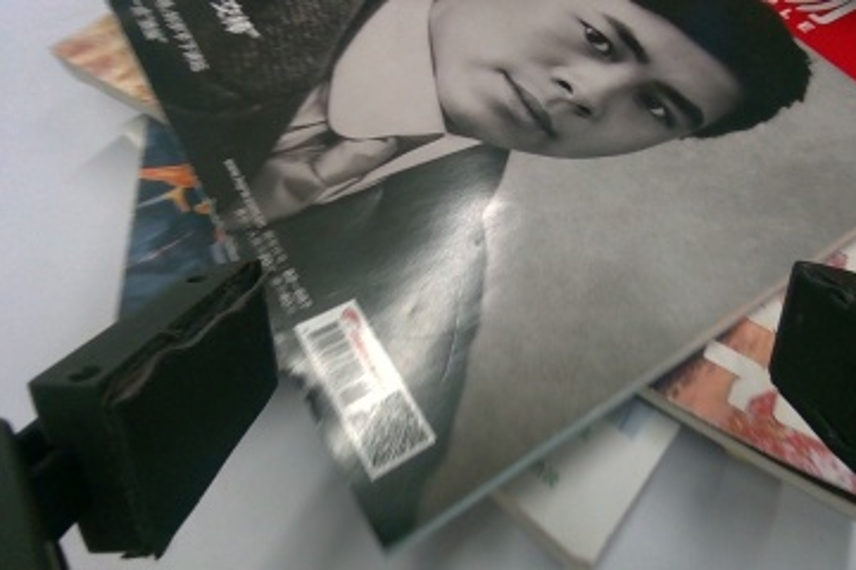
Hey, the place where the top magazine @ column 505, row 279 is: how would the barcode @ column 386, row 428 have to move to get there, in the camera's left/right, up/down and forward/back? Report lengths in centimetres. 2.5 to the right, 3.1 up, 2.1 forward
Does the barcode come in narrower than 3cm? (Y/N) Y.
